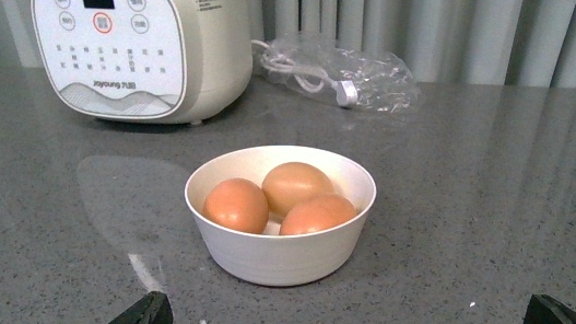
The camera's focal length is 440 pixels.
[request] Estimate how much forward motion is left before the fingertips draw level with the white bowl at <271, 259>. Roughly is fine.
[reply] 12 cm
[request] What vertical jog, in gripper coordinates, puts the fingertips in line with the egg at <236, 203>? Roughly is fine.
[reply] 6 cm down
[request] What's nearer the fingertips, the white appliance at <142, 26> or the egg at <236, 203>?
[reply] The egg
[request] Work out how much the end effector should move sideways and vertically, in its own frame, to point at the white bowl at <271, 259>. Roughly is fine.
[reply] 3 cm to the left, 7 cm down
